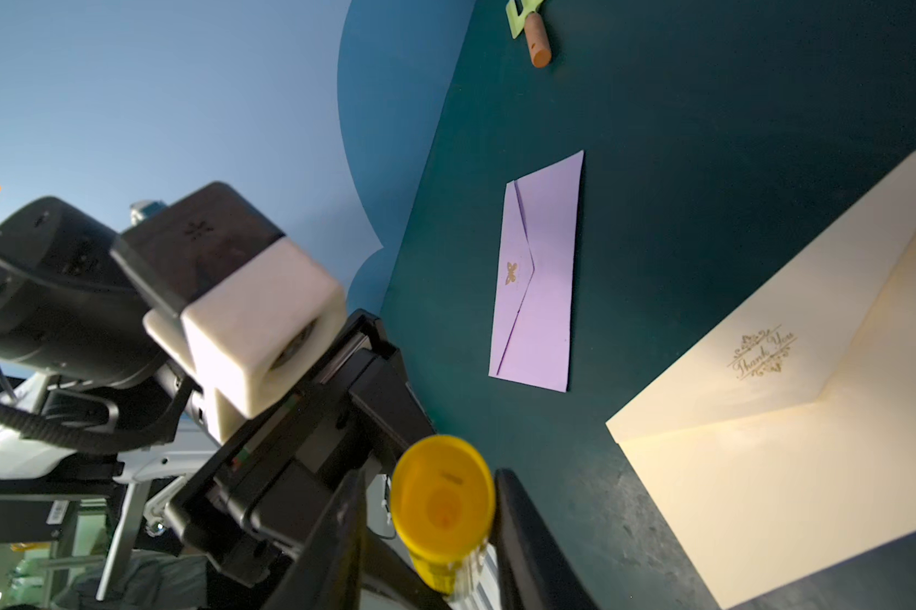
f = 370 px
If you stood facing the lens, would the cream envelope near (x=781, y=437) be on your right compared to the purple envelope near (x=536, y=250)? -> No.
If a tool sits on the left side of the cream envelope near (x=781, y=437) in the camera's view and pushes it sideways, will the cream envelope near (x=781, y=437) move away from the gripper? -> Yes.
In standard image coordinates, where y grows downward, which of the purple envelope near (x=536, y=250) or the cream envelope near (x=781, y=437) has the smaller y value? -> The purple envelope.
